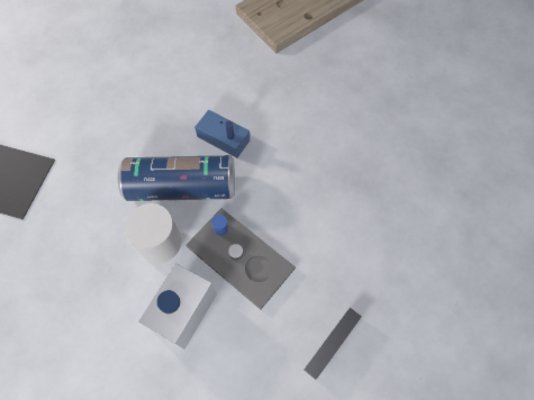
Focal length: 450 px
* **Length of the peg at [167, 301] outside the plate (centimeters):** 0.8 cm
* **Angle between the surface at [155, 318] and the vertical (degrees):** 89°
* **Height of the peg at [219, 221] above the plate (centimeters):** 2.3 cm
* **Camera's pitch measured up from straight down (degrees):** 24°
